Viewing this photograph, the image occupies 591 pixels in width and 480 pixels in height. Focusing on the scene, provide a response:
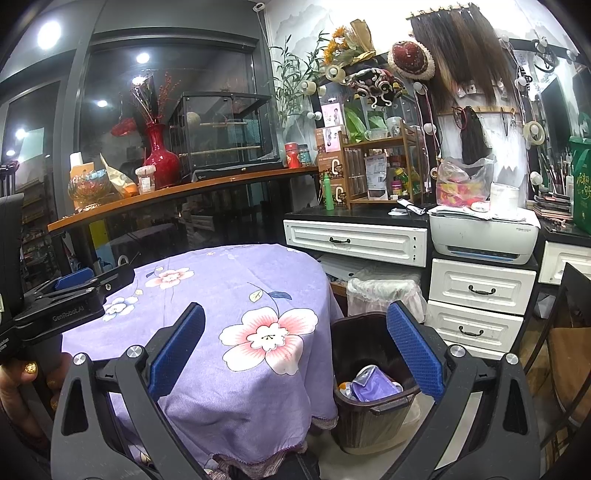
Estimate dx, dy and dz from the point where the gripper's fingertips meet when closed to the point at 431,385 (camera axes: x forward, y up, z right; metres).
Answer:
(-0.069, -0.018, 0.050)

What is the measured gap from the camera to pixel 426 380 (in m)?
0.07

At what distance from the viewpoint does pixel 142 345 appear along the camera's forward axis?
0.30 metres

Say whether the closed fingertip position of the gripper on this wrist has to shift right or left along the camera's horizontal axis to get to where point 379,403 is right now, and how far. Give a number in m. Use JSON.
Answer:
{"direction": "right", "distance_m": 0.152}

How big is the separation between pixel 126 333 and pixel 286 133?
1.64m

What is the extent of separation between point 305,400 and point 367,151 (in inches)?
44.97

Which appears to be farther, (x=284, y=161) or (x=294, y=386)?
(x=284, y=161)

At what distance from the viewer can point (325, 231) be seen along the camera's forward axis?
1.07 metres

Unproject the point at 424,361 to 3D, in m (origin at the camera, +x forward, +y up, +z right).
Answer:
(0.070, -0.049, 0.051)

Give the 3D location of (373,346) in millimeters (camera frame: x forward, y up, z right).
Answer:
(607, -327, 238)

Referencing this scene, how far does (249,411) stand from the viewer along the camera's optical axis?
0.21 meters

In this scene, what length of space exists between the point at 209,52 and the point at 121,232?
1642 millimetres

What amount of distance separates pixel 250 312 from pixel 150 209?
2034 mm

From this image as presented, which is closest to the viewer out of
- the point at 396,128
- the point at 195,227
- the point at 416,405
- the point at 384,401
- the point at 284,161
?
the point at 384,401

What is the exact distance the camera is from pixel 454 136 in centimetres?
81.7

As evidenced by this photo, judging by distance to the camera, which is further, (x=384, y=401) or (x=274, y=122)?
(x=274, y=122)

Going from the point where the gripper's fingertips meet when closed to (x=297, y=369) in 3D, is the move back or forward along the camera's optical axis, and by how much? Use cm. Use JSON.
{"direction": "forward", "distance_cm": 15.4}

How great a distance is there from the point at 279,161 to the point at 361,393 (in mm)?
1273

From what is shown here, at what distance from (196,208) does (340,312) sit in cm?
236.3

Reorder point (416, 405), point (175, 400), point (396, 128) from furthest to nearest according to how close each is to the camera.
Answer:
point (396, 128), point (416, 405), point (175, 400)

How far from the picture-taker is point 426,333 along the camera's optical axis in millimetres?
80

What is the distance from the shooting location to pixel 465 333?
635 mm

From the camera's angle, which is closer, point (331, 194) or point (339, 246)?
point (339, 246)

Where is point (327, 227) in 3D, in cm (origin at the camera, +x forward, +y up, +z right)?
(105.7, 5.3, 14.8)

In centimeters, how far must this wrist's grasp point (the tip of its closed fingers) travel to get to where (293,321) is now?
24.7

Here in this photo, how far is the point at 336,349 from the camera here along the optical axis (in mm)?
603

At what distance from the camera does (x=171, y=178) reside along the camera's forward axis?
1.07 m
